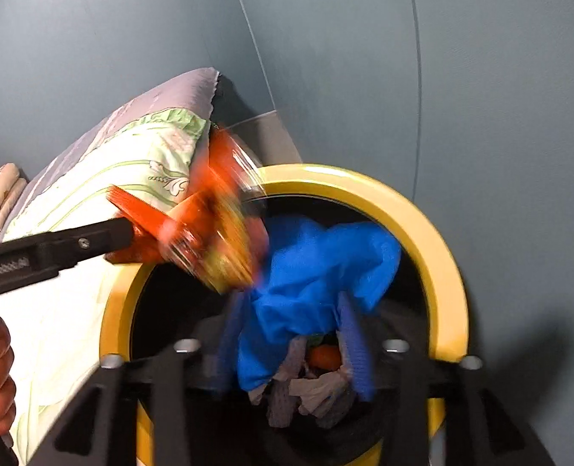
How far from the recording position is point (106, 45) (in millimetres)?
945

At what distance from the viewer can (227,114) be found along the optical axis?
4.947 ft

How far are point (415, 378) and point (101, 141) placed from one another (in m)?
1.233

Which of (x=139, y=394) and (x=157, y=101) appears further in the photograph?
(x=157, y=101)

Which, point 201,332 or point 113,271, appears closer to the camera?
point 201,332

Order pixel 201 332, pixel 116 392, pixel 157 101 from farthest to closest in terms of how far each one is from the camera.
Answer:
pixel 157 101
pixel 201 332
pixel 116 392

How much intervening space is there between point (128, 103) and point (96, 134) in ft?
1.076

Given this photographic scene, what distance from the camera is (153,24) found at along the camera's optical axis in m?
0.965

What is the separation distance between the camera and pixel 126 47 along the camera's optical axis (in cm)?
100.5

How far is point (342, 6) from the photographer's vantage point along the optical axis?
19.9 centimetres

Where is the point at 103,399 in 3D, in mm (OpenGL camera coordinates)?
(-54, -49, -51)

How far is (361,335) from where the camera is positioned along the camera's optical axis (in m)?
0.087

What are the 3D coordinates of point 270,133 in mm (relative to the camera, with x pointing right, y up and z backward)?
(-92, 558, -1401)

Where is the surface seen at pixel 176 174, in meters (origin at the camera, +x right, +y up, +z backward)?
(-0.197, 0.103, -0.430)

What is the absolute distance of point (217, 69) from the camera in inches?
50.21

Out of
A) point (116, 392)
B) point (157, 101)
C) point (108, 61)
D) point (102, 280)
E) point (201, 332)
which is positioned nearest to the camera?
point (116, 392)

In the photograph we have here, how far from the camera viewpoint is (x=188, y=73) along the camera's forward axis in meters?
1.175

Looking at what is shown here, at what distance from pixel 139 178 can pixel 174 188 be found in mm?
67

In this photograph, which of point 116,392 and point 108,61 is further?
point 108,61

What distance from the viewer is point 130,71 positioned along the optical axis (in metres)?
1.125

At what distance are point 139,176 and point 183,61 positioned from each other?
124.2 centimetres

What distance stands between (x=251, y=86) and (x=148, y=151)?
1.197m

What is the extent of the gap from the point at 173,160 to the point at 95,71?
1392 mm
